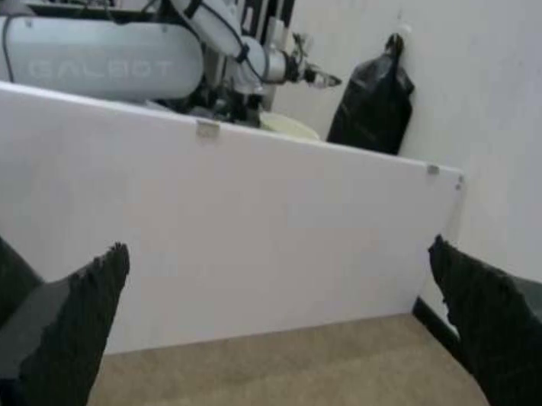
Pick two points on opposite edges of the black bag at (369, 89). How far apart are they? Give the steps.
True size ≈ 25.2 cm
Opposite edges: (348, 82), (410, 104)
Size in the image = √((410 - 348)² + (104 - 82)²) = 66 px
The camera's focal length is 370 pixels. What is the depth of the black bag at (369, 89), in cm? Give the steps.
Distance from the camera = focal length · true size / size in the image = 370 · 25.2 / 66 = 141.3 cm
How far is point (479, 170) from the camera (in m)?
1.09
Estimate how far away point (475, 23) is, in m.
1.11
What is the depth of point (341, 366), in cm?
95.4
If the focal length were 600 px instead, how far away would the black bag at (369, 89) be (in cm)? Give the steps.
Distance from the camera = focal length · true size / size in the image = 600 · 25.2 / 66 = 229.1 cm
